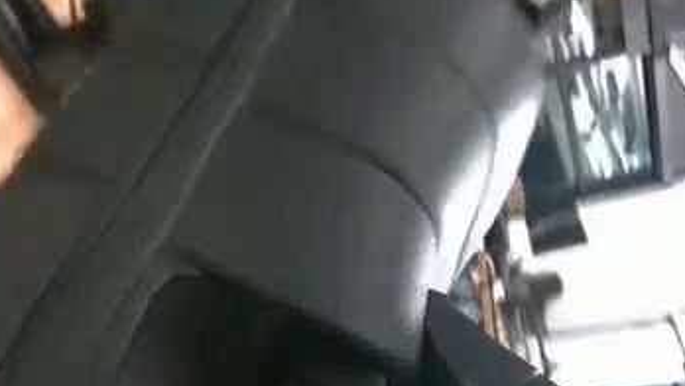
- From where this photo was taken, how far away is the point at (178, 300)?
- 0.08m
- What's nearer the camera in this picture, the point at (211, 203) or the point at (571, 154)?
- the point at (211, 203)
- please estimate depth for the black slide at (311, 154)
- 0.10m
